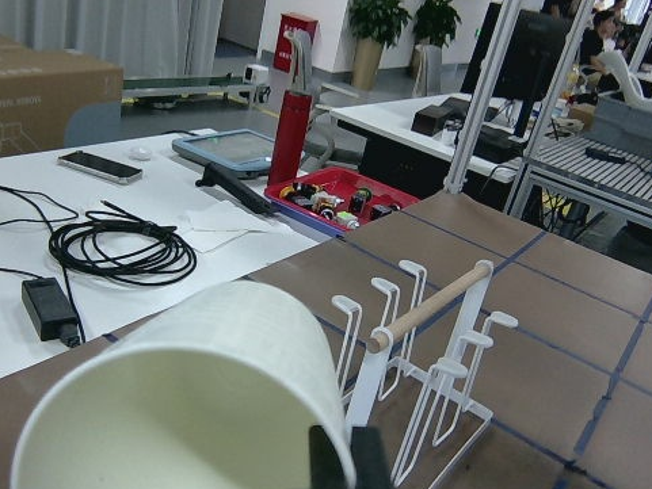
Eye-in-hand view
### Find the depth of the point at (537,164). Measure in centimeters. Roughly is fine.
It's about 191 cm away.

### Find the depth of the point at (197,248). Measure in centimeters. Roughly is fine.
It's about 110 cm away.

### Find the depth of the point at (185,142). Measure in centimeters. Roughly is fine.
It's about 148 cm away.

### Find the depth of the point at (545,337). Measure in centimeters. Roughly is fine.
It's about 94 cm away.

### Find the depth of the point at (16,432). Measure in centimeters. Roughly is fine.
It's about 55 cm away.

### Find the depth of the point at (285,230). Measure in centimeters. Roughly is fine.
It's about 124 cm away.

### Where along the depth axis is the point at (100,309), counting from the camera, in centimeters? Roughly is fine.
Approximately 88 cm.

